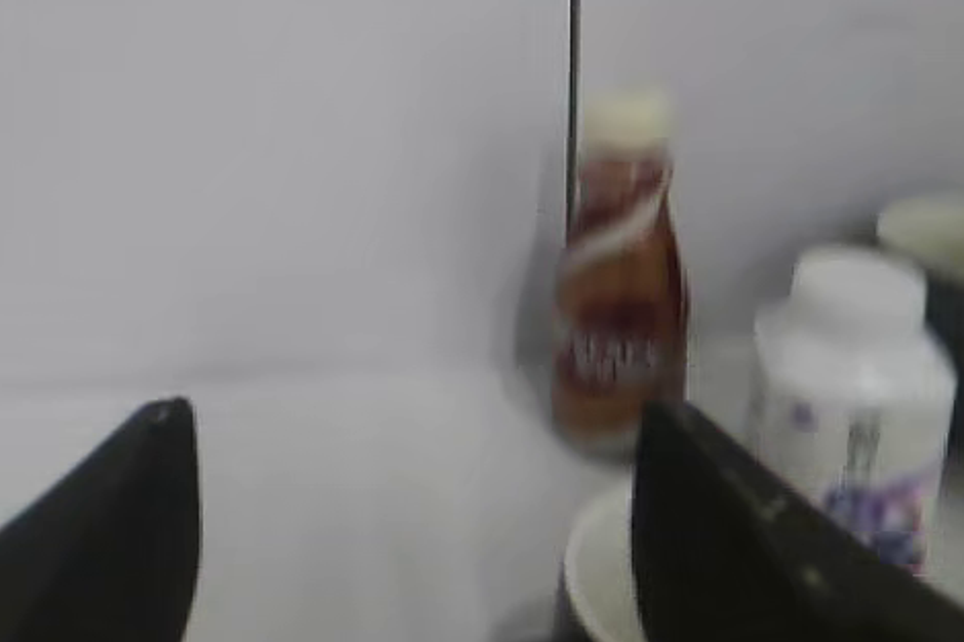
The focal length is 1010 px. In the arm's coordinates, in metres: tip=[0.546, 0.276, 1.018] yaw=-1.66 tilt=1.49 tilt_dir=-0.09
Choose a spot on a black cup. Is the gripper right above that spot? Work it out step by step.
Black cup: pixel (604, 628)
Spot straight below the gripper: below the picture
Error right in the picture ≈ 0.047 m
Error up in the picture ≈ 0.087 m
Picture right, in the arm's axes = (cos(yaw), sin(yaw)) = (cos(-1.66), sin(-1.66)) = (-0.089, -0.996)
Picture up, in the arm's axes = (-sin(yaw), cos(yaw)) = (0.996, -0.089)
Move = error right × picture right + error up × picture up = 0.047 × (-0.089, -0.996) + 0.087 × (0.996, -0.089) = (0.082, -0.055) m
Target = tip + move = (0.546, 0.276) + (0.082, -0.055) = (0.628, 0.221) m
Length of the move = √(0.082² + (-0.055)²) = 0.099 m
Lined up (within 0.02 m)? 0.099 ≥ 0.02, so no
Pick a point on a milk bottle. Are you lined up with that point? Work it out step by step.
Milk bottle: pixel (850, 400)
Spot straight below the gripper: below the picture
Error right in the picture ≈ 0.139 m
Error up in the picture ≈ 0.169 m
Picture right, in the arm's axes = (cos(yaw), sin(yaw)) = (cos(-1.66), sin(-1.66)) = (-0.089, -0.996)
Picture up, in the arm's axes = (-sin(yaw), cos(yaw)) = (0.996, -0.089)
Move = error right × picture right + error up × picture up = 0.139 × (-0.089, -0.996) + 0.169 × (0.996, -0.089) = (0.156, -0.153) m
Target = tip + move = (0.546, 0.276) + (0.156, -0.153) = (0.702, 0.123) m
Length of the move = √(0.156² + (-0.153)²) = 0.219 m
Lined up (within 0.02 m)? 0.219 ≥ 0.02, so no
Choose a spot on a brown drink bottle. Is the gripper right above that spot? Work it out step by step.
Brown drink bottle: pixel (618, 282)
Spot straight below the gripper: below the picture
Error right in the picture ≈ 0.085 m
Error up in the picture ≈ 0.257 m
Picture right, in the arm's axes = (cos(yaw), sin(yaw)) = (cos(-1.66), sin(-1.66)) = (-0.089, -0.996)
Picture up, in the arm's axes = (-sin(yaw), cos(yaw)) = (0.996, -0.089)
Move = error right × picture right + error up × picture up = 0.085 × (-0.089, -0.996) + 0.257 × (0.996, -0.089) = (0.248, -0.108) m
Target = tip + move = (0.546, 0.276) + (0.248, -0.108) = (0.794, 0.168) m
Length of the move = √(0.248² + (-0.108)²) = 0.270 m
Lined up (within 0.02 m)? 0.270 ≥ 0.02, so no
